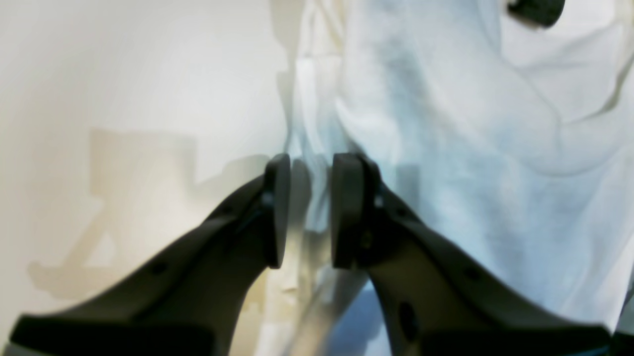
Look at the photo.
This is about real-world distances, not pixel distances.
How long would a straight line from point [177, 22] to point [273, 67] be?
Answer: 50 millimetres
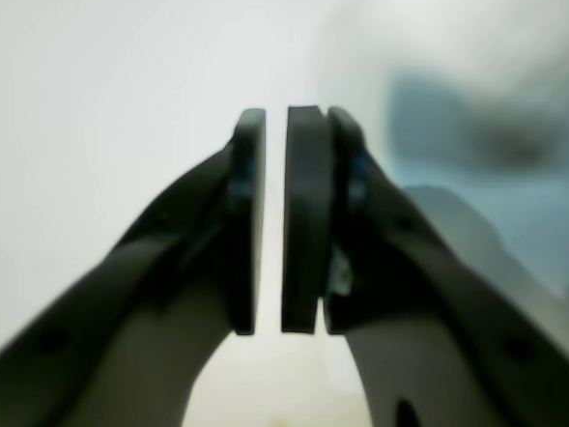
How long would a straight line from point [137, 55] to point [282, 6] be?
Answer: 63 millimetres
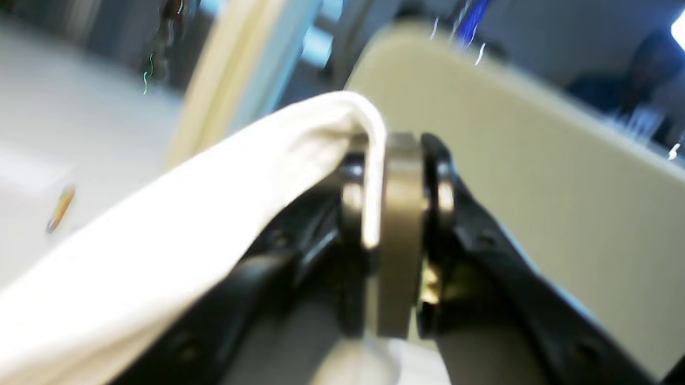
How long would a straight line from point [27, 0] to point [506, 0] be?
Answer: 1681 millimetres
